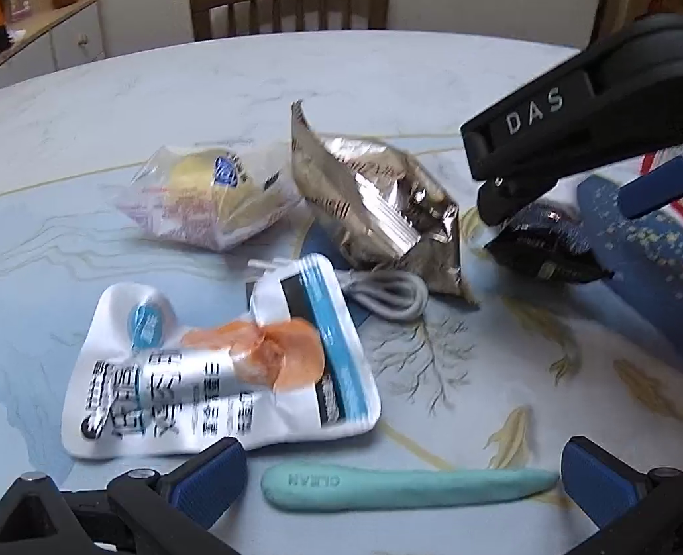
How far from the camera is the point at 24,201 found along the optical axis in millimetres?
284

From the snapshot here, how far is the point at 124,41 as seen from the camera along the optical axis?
1.022m

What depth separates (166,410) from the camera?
0.159 metres

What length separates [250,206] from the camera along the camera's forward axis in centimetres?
20.4

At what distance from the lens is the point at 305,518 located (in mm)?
138

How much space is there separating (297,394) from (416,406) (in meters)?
0.042

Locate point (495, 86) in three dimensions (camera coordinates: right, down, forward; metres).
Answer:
(0.135, -0.178, 0.414)

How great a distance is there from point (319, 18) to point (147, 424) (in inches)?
43.48

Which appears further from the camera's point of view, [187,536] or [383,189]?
[383,189]

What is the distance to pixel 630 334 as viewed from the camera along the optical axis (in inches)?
7.58

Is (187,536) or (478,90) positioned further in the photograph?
(478,90)

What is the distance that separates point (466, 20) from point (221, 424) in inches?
48.26

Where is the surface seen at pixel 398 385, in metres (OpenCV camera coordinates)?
(0.020, 0.039, 0.176)

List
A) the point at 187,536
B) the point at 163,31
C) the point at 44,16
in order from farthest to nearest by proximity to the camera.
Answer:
the point at 163,31 > the point at 44,16 > the point at 187,536

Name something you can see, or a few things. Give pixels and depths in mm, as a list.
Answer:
- white chicken-snack pouch (218, 376): 163 mm
- long mint-green silicone stick (404, 489): 139 mm

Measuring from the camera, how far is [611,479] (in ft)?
0.308

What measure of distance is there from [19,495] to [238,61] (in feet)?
1.514

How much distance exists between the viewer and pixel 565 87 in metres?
0.113
